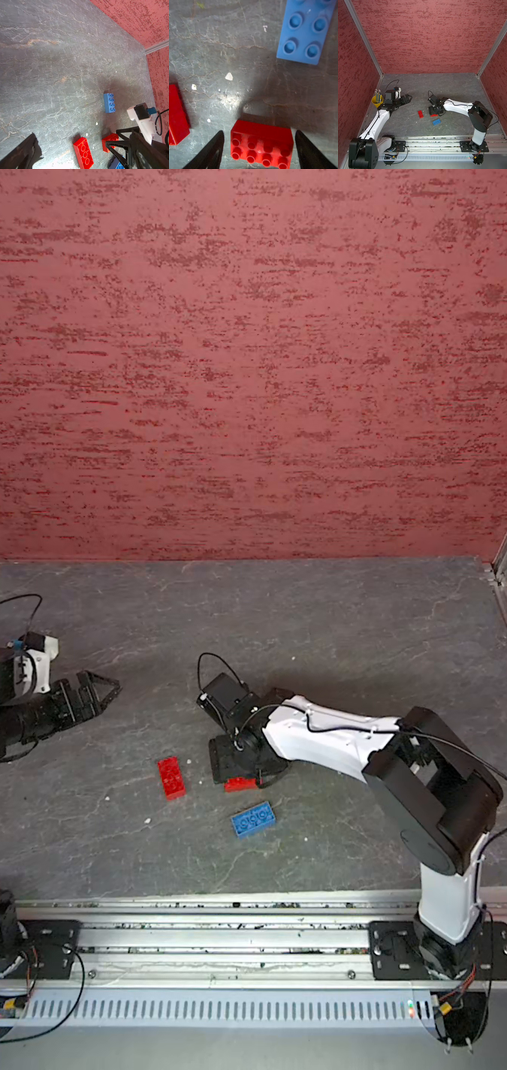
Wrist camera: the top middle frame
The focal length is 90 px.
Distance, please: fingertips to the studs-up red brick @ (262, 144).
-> 0.7 cm
